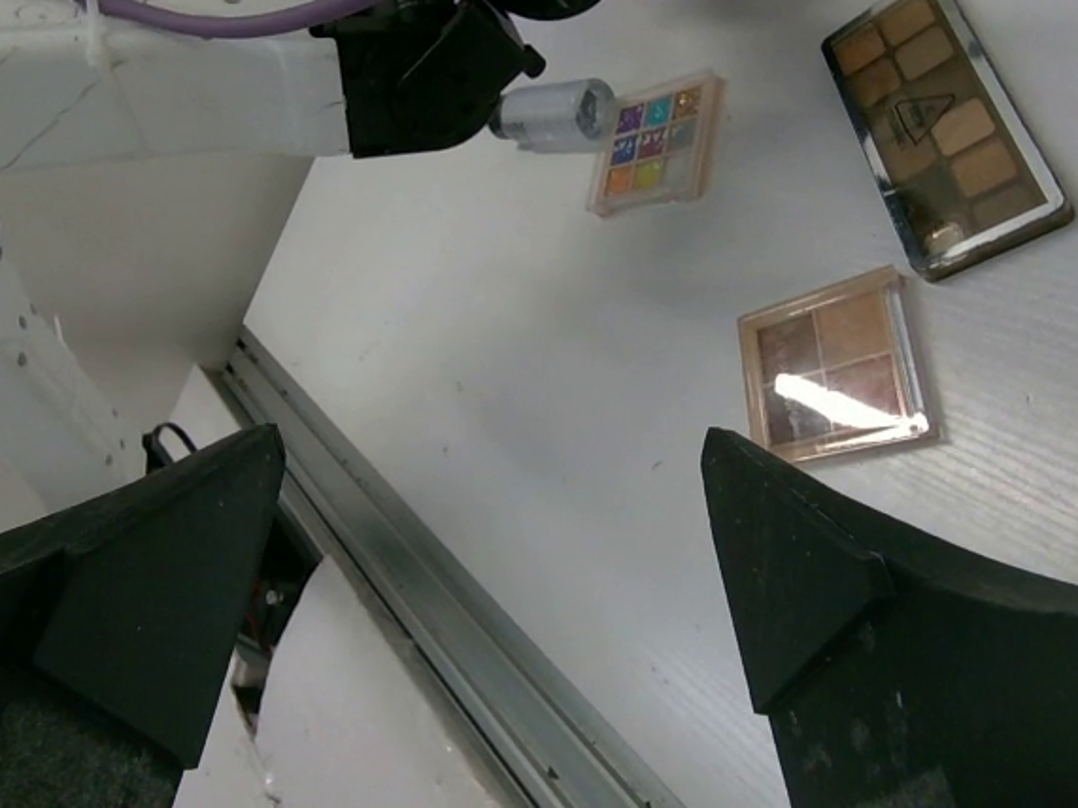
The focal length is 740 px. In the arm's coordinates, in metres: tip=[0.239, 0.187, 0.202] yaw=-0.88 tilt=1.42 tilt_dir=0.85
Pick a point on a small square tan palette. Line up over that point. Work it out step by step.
Small square tan palette: at (829, 363)
Where the gripper would land: (874, 572)
Error right in the image ≈ 0.003 m
Error up in the image ≈ 0.079 m
Image right, in the arm's axes = (cos(yaw), sin(yaw)) = (cos(-0.88), sin(-0.88)) = (0.637, -0.771)
Image up, in the arm's axes = (-sin(yaw), cos(yaw)) = (0.771, 0.637)
Move = error right · image right + error up · image up = 0.003 · (0.637, -0.771) + 0.079 · (0.771, 0.637) = (0.063, 0.048) m
Target = tip + move = (0.239, 0.187) + (0.063, 0.048) = (0.302, 0.235) m
Length of the move = √(0.063² + 0.048²) = 0.079 m
Already lined up (within 0.02 m)? 0.079 ≥ 0.02, so no
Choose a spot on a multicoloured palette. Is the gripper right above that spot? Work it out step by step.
Multicoloured palette: at (657, 155)
Where the gripper would land: (874, 572)
Error right in the image ≈ -0.062 m
Error up in the image ≈ 0.225 m
Image right, in the arm's axes = (cos(yaw), sin(yaw)) = (cos(-0.88), sin(-0.88)) = (0.637, -0.771)
Image up, in the arm's axes = (-sin(yaw), cos(yaw)) = (0.771, 0.637)
Move = error right · image right + error up · image up = -0.062 · (0.637, -0.771) + 0.225 · (0.771, 0.637) = (0.134, 0.191) m
Target = tip + move = (0.239, 0.187) + (0.134, 0.191) = (0.373, 0.378) m
Length of the move = √(0.134² + 0.191²) = 0.233 m
Lined up (within 0.02 m)? 0.233 ≥ 0.02, so no
